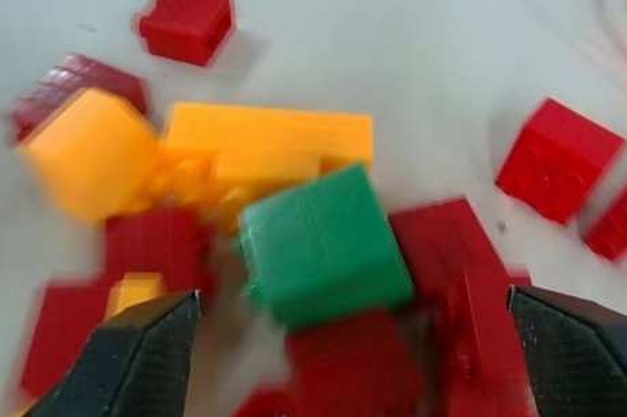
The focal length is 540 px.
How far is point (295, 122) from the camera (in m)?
0.17
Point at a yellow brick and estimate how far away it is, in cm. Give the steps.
Location: (139, 287)
Edges: (109, 299), (162, 277)
Span in the image = sqrt((162 - 109)**2 + (299 - 277)**2) = 57 px
Real span ~ 1.5 cm
Depth = focal length * real span / span in the image = 540 * 1.5 / 57 = 14.2 cm
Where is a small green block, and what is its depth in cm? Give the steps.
Location: (318, 246)
Edges: (248, 284), (390, 229)
Span in the image = sqrt((390 - 248)**2 + (284 - 229)**2) = 152 px
Real span ~ 3.9 cm
Depth = focal length * real span / span in the image = 540 * 3.9 / 152 = 13.9 cm
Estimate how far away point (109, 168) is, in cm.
15.6
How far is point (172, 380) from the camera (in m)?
0.09
